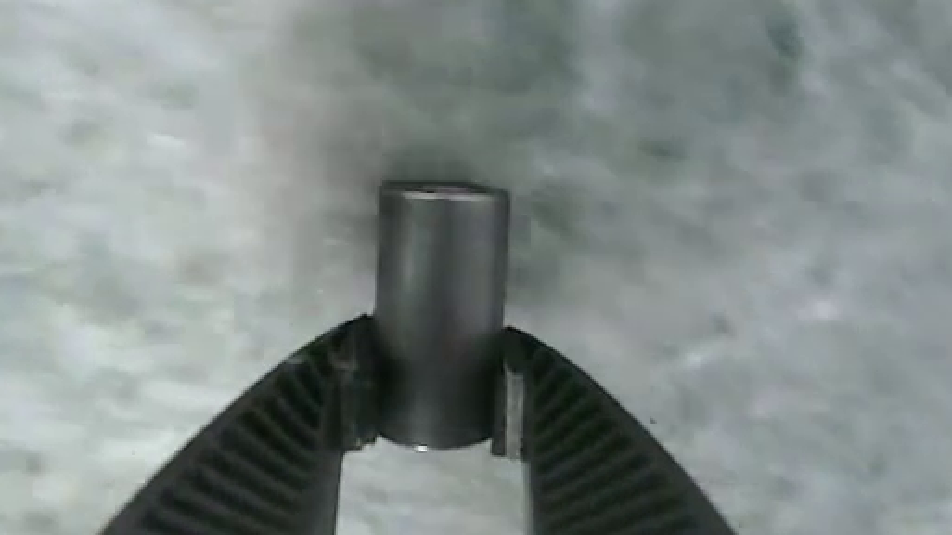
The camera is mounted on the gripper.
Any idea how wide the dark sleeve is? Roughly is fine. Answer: roughly 0.02 m
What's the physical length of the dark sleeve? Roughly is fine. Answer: roughly 0.04 m
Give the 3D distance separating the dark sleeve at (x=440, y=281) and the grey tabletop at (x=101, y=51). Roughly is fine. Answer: roughly 0.06 m
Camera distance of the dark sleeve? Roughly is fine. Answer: roughly 0.11 m
